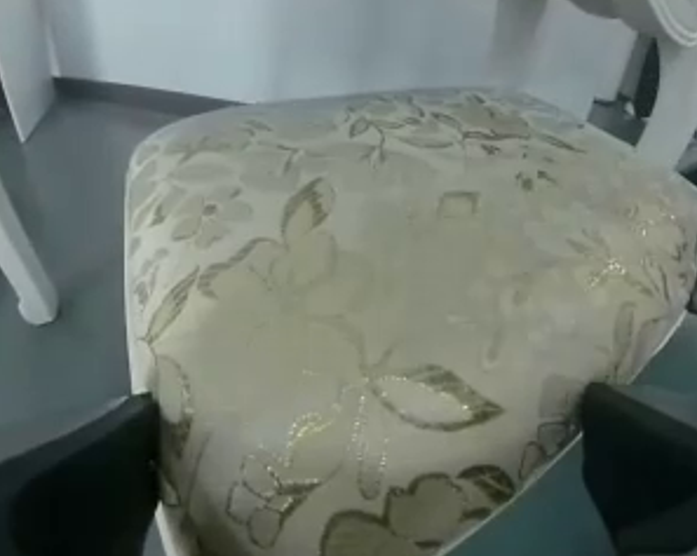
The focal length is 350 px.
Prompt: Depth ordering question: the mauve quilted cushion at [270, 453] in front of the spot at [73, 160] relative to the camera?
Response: I can't see the mauve quilted cushion here.

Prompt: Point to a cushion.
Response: [393, 317]

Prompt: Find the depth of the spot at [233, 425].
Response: 8.9 cm

